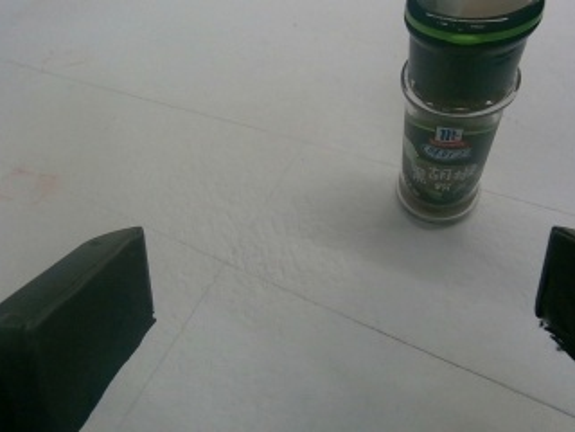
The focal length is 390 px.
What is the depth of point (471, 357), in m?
0.165
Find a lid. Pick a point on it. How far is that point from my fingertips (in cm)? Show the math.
Where the fingertips would meet: pixel (337, 245), depth ≈ 11.2 cm
Lid: pixel (453, 22), depth ≈ 11.6 cm
Forward = object depth − fingertip depth = 11.6 − 11.2 = 0.4 cm
Right of the fingertips ≈ 3.5 cm
Down from the fingertips ≈ -6.7 cm
Total distance = √(forward² + right² + down²) = √(0.4² + 3.5² + (-6.7)²) = 7.6 cm
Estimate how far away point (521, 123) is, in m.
0.229
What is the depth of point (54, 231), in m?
0.242
